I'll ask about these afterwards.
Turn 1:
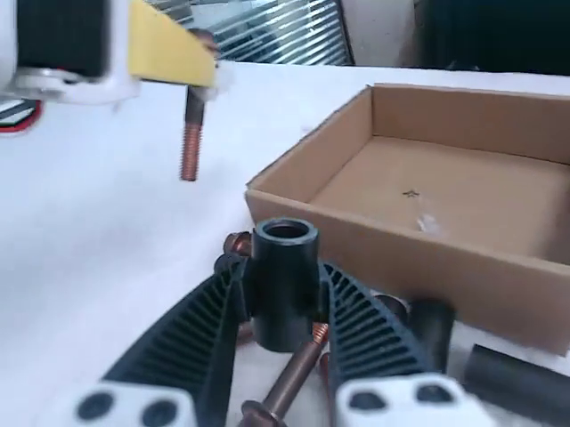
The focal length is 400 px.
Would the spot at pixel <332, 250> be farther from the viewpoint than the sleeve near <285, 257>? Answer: Yes.
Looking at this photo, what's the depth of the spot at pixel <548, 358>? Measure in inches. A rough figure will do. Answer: Roughly 6 inches.
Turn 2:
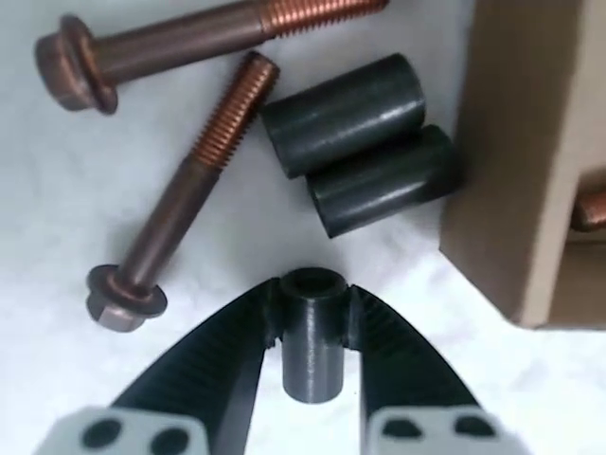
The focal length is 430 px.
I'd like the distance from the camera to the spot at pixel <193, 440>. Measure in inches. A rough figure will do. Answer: Roughly 3 inches.
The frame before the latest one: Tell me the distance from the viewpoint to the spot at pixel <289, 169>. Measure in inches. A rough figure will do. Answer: Roughly 10 inches.
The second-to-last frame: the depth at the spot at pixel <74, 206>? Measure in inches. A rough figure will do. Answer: Roughly 11 inches.
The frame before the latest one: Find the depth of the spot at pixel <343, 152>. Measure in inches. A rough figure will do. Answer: Roughly 11 inches.
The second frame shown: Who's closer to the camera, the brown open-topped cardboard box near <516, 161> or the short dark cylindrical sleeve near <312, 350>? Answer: The brown open-topped cardboard box.
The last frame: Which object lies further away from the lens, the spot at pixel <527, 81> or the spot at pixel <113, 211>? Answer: The spot at pixel <113, 211>.
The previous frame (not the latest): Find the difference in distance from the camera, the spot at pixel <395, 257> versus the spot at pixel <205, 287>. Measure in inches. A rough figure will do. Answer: Roughly 3 inches.
